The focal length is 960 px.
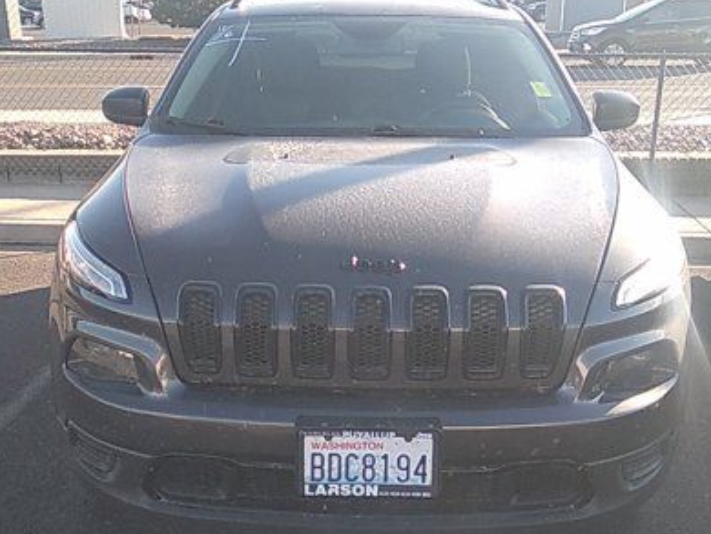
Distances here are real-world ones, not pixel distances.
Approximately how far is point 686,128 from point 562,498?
911cm

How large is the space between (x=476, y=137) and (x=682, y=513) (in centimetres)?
159

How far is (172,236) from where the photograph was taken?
2821mm

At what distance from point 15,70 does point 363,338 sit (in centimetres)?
1783

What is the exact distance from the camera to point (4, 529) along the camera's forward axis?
10.5 feet

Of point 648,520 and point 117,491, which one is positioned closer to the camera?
point 117,491

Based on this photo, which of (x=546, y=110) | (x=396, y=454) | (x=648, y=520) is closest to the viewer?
(x=396, y=454)

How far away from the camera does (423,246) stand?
273 cm

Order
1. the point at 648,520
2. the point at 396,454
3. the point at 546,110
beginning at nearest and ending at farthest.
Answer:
the point at 396,454 < the point at 648,520 < the point at 546,110

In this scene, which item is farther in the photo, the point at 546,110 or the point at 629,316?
the point at 546,110

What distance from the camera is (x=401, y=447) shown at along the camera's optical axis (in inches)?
99.0

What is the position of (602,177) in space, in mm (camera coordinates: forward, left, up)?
(3303, -842, 303)

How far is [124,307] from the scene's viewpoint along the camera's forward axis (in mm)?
2682

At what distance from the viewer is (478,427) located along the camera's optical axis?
2.52m

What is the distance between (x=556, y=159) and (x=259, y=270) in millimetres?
1345

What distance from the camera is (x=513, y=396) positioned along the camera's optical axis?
260 cm

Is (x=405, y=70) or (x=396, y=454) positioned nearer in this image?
(x=396, y=454)

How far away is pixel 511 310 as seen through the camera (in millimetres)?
2596

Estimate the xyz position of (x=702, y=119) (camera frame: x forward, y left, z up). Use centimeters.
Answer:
(1187, -424, 180)

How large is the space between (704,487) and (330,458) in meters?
1.73

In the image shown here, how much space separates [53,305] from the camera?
297 cm

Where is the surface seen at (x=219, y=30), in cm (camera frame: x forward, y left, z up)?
(442, 62, 108)

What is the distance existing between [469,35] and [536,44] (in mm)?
311
